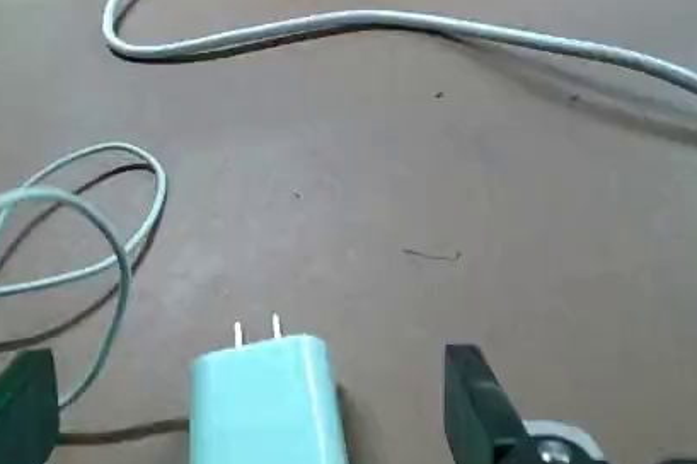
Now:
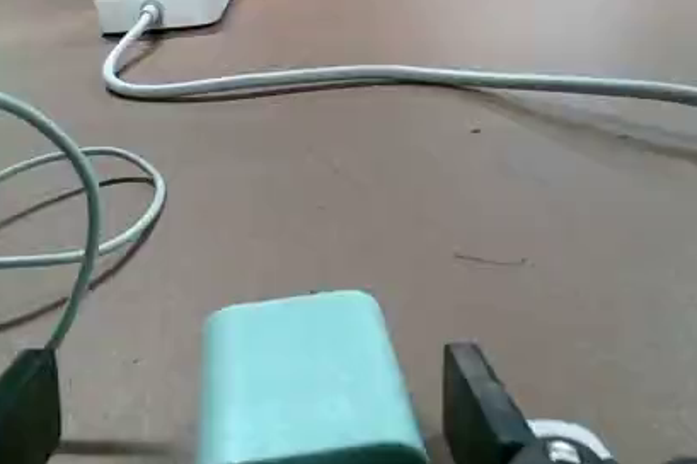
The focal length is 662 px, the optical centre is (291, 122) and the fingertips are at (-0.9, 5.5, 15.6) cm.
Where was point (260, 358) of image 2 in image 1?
[230, 405]
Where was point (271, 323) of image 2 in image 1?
[239, 370]
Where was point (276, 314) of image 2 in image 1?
[243, 361]
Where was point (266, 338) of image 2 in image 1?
[234, 386]
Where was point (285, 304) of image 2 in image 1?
[250, 351]
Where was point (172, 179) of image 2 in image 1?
[173, 168]
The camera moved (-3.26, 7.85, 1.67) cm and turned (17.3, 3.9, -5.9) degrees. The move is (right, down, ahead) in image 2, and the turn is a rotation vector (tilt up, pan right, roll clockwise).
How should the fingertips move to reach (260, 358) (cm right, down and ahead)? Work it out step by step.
Same point in image 1: (230, 405)
Lens distortion: small
With the camera's turn undone = (230, 405) rotated by (-17.3, -3.9, 5.9) degrees = (119, 678)
Parallax in y = 678 - 358 = 320 px
Pixels from centre = 678 - 122 = 556 px
Depth = (focal length * move down - pixels from centre * move ahead) / parallax = (662 * 7.85 - 556 * 1.67) / 320 = (5196.7 - 928.52) / 320 = 4268.18 / 320 = 13.3 cm
Right of the camera = (x - centre x) * depth / focal length = (260 - 291) * 13.3 / 662 = -0.6 cm
Down from the camera = (y - centre y) * depth / focal length = (358 - 122) * 13.3 / 662 = 4.7 cm
From the fingertips = (right, down, depth) - fingertips = (-0.6, 4.7, 13.3) - (-0.9, 5.5, 15.6) = (0.3, -0.8, -2.3) cm
Between the fingers? yes
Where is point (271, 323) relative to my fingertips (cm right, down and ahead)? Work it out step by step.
Same point in image 1: (239, 370)
Lens distortion: small
With the camera's turn undone = (239, 370) rotated by (-17.3, -3.9, 5.9) degrees = (137, 629)
Parallax in y = 629 - 323 = 306 px
Pixels from centre = 629 - 122 = 507 px
Depth = (focal length * move down - pixels from centre * move ahead) / parallax = (662 * 7.85 - 507 * 1.67) / 306 = (5196.7 - 846.69) / 306 = 4350.01 / 306 = 14.2 cm
Right of the camera = (x - centre x) * depth / focal length = (271 - 291) * 14.2 / 662 = -0.4 cm
Down from the camera = (y - centre y) * depth / focal length = (323 - 122) * 14.2 / 662 = 4.3 cm
From the fingertips = (right, down, depth) - fingertips = (-0.4, 4.3, 14.2) - (-0.9, 5.5, 15.6) = (0.5, -1.2, -1.4) cm
Between the fingers? maybe
